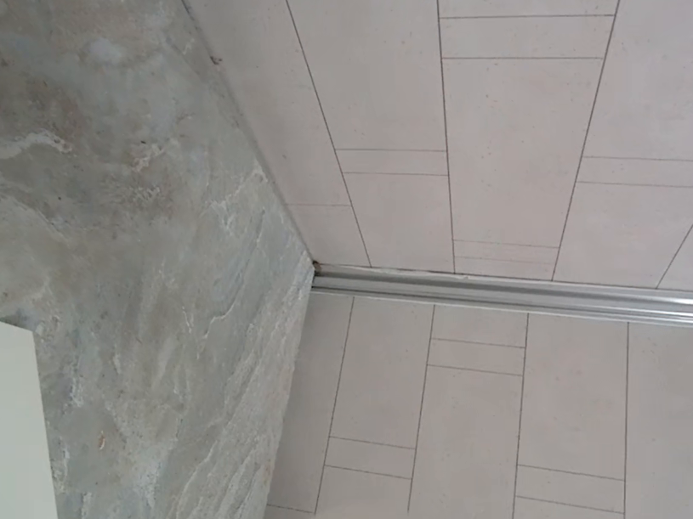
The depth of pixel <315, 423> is 31 inches.
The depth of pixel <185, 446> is 19 inches.
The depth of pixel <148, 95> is 17 inches.
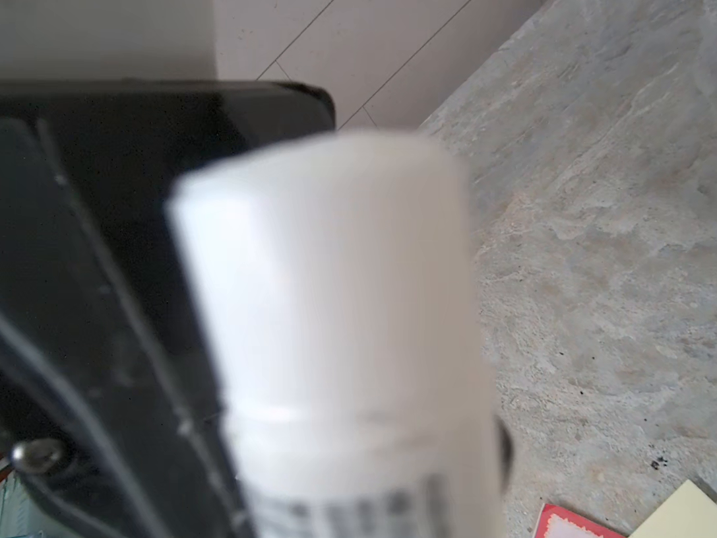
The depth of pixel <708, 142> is 16 inches.
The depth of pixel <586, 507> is 12 inches.
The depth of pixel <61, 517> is 3 inches.
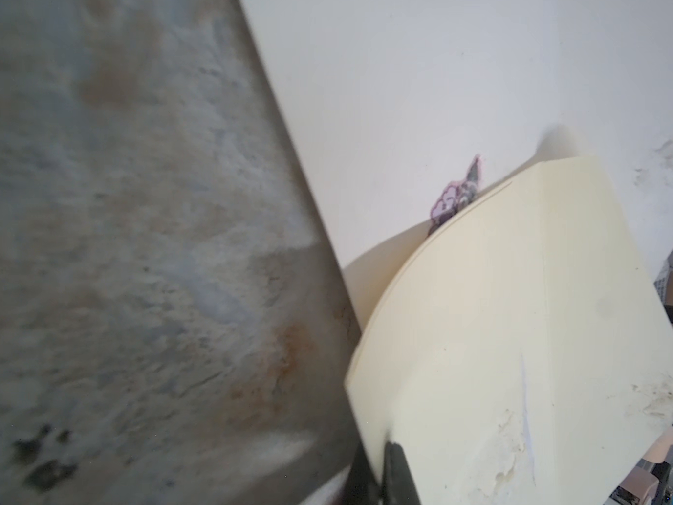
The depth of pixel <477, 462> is 5 inches.
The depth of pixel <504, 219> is 4 inches.
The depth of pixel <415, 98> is 3 inches.
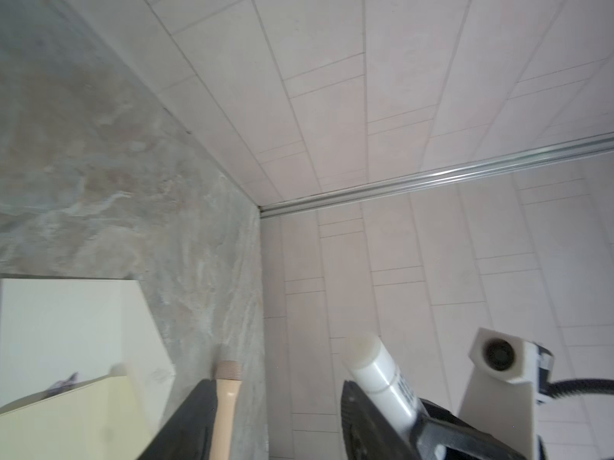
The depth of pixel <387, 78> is 18 inches.
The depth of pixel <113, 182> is 12 inches.
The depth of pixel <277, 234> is 32 inches.
